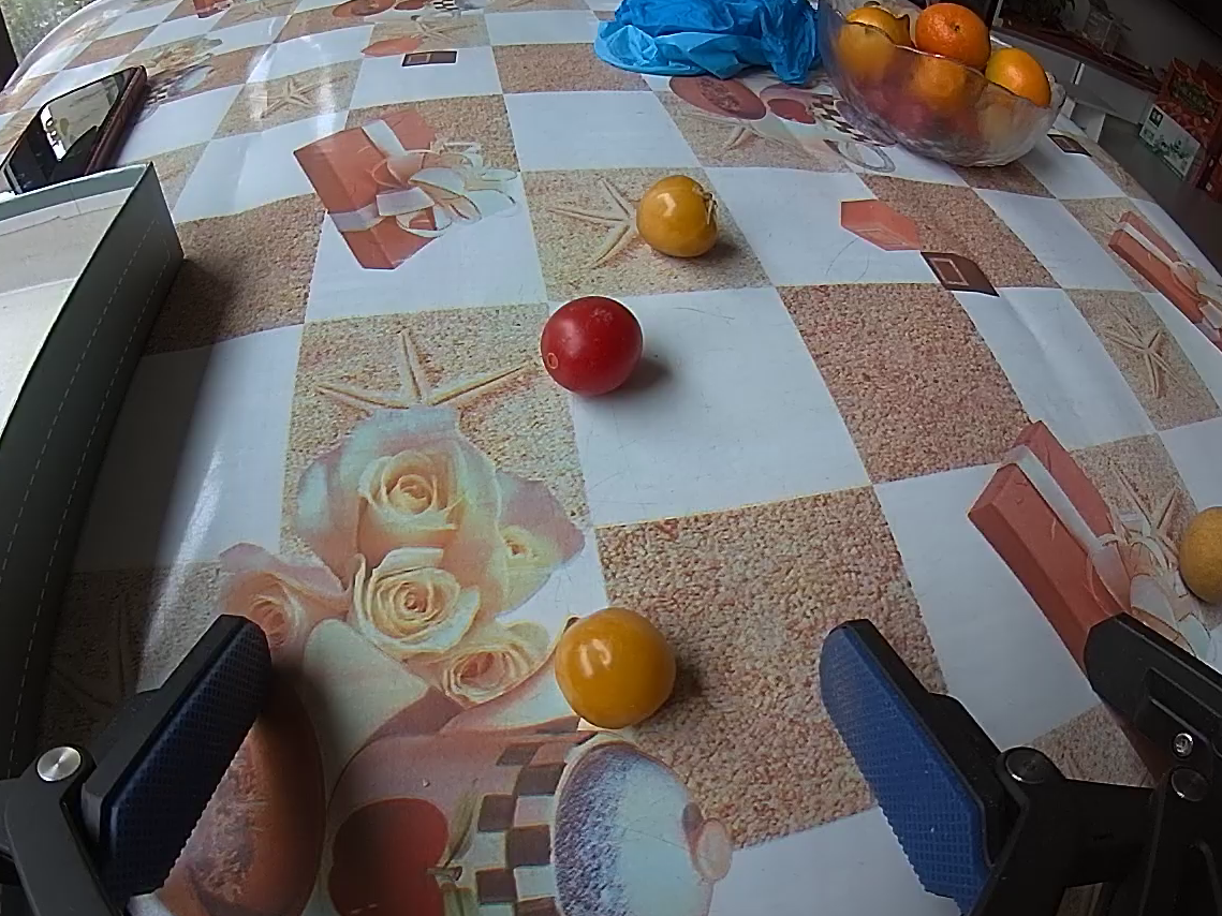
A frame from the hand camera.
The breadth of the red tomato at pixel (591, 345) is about 2.2 cm.
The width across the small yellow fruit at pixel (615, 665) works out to 1.9 cm.
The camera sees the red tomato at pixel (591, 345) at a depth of 13.9 cm.
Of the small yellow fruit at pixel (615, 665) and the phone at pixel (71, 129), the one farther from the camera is the phone.
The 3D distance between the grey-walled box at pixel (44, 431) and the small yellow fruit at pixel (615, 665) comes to 12.4 cm.
